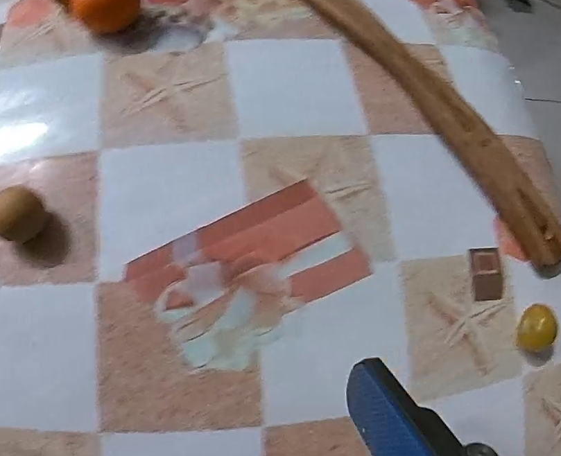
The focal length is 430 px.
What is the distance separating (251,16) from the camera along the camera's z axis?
0.226 m

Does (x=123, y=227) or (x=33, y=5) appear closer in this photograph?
(x=123, y=227)

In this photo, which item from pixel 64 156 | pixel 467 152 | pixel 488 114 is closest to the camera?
pixel 64 156

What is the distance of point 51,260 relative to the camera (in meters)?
0.166

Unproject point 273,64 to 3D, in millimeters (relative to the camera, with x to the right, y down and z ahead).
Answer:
(0, -86, 216)

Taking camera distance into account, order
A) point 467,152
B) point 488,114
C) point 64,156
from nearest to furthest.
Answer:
point 64,156 → point 467,152 → point 488,114

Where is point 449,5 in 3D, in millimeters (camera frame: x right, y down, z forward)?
(128, -151, 255)

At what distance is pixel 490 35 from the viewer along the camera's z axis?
25.4 cm

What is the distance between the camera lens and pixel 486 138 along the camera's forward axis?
8.19 inches

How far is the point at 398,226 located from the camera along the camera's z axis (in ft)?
0.642

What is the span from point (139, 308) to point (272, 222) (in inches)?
2.66

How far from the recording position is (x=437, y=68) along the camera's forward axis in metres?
0.232

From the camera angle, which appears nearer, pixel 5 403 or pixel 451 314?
pixel 5 403

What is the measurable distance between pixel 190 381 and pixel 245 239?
64 millimetres

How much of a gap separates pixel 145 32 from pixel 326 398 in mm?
207

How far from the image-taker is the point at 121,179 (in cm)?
18.3

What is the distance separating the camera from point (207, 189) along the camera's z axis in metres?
0.187

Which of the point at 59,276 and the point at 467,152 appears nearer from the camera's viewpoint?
the point at 59,276

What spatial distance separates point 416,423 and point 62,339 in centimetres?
14.1

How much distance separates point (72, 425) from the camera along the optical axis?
146 mm

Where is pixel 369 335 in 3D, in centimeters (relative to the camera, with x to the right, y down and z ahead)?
(4.0, 4.5, 17.8)

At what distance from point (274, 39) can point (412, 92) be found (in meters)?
0.080

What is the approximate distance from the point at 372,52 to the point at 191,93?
0.104 metres
